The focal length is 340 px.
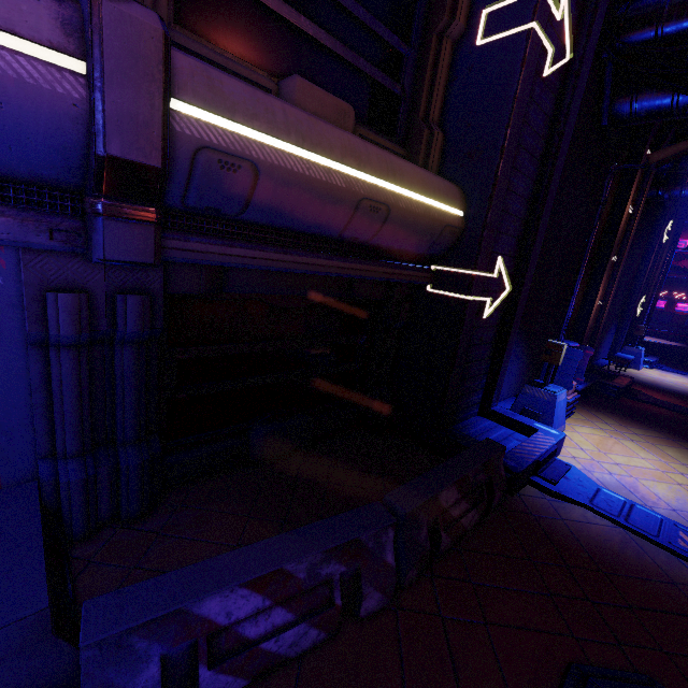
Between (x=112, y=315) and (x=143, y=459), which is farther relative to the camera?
(x=143, y=459)

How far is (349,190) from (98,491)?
14.3 ft

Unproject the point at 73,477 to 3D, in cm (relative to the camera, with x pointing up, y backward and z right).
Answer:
(-135, -346, -272)

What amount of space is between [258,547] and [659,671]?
154 inches

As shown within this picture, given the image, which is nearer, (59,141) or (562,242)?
(59,141)

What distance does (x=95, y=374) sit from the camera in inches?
140

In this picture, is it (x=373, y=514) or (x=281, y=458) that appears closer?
(x=373, y=514)

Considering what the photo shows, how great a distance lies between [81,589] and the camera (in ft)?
10.4

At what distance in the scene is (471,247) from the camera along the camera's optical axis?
565 cm

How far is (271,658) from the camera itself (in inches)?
107

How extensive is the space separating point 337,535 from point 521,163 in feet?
21.7

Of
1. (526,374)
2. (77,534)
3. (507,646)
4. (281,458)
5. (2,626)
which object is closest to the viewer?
(2,626)

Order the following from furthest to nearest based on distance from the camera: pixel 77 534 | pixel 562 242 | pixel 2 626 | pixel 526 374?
pixel 526 374 > pixel 562 242 > pixel 77 534 > pixel 2 626

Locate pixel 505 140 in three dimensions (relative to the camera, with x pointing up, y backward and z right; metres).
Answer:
(3.05, -5.16, 2.43)

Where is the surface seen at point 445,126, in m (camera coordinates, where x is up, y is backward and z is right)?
(3.70, -5.84, 1.73)

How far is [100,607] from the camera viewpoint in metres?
2.23

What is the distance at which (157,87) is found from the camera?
2.43m

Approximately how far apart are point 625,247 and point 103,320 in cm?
1602

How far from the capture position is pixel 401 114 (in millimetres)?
5676

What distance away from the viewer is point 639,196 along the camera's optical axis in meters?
12.2

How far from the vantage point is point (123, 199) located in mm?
2605

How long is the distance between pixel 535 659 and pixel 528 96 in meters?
7.02

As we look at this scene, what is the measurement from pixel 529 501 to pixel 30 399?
6585 mm
